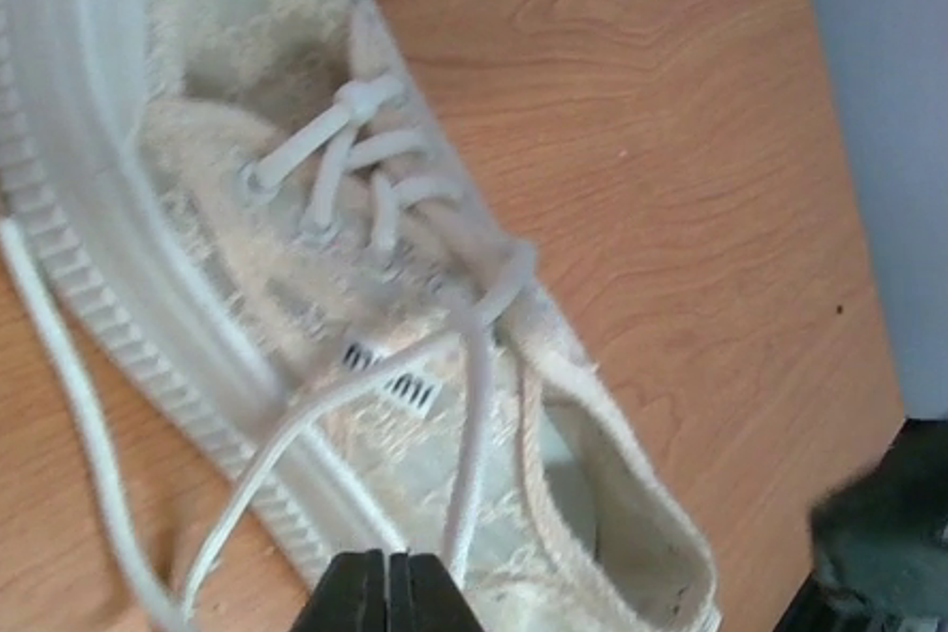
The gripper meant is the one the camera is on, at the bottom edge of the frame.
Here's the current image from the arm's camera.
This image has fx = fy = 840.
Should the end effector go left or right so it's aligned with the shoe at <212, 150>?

The side of the gripper that the shoe at <212, 150> is on is the left.

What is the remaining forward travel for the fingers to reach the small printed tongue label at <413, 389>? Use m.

Projected onto the approach axis, the distance from the fingertips to the small printed tongue label at <413, 389> comes to 0.085 m.

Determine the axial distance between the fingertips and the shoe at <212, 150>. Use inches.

To be level with the shoe at <212, 150>, the gripper must still advance 3.8 in.

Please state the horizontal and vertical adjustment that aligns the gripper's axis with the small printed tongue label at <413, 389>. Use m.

Aligning the claw with the small printed tongue label at <413, 389> in the gripper frame takes 0.005 m right and 0.022 m down.

